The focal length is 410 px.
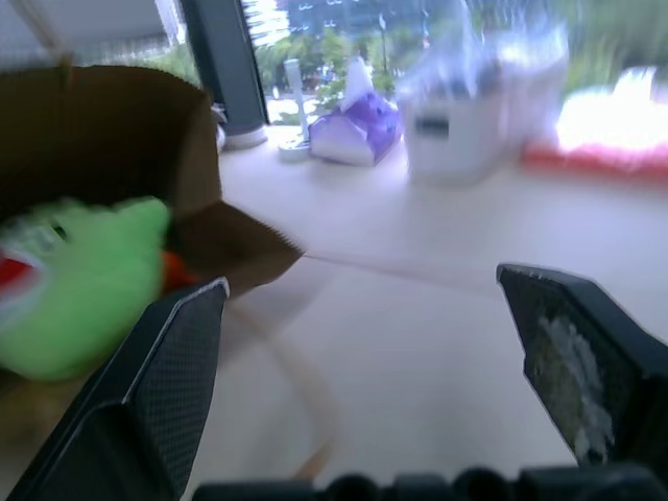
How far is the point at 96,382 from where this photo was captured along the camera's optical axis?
0.204 feet

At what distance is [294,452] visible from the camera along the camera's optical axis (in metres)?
0.179

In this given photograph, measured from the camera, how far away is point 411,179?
422 mm

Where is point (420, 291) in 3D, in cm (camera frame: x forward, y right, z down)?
(26.2, 5.8, 2.6)

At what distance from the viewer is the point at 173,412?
0.070 m

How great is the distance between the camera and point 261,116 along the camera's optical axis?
75.0 centimetres

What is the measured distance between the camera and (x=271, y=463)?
176mm

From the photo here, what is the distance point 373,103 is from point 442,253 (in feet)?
1.049

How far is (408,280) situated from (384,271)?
2.0cm

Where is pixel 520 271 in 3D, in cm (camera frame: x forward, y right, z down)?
(9.2, 4.3, 0.5)

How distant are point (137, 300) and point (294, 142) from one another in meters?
0.429

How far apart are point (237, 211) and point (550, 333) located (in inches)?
7.22

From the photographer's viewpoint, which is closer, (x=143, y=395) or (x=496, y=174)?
(x=143, y=395)

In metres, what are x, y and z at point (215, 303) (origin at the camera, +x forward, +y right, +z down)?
(0.098, -0.027, 0.012)

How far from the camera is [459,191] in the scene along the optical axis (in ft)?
1.249

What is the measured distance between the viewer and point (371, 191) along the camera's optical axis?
0.414 meters

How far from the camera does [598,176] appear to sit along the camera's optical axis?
36.8cm

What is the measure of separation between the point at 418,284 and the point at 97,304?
18.2 centimetres

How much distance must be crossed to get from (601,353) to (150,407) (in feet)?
0.233

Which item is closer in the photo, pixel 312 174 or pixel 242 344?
pixel 242 344

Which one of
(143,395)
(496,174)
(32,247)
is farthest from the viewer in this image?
(496,174)

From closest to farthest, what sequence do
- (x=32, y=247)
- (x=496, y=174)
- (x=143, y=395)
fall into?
(x=143, y=395)
(x=32, y=247)
(x=496, y=174)
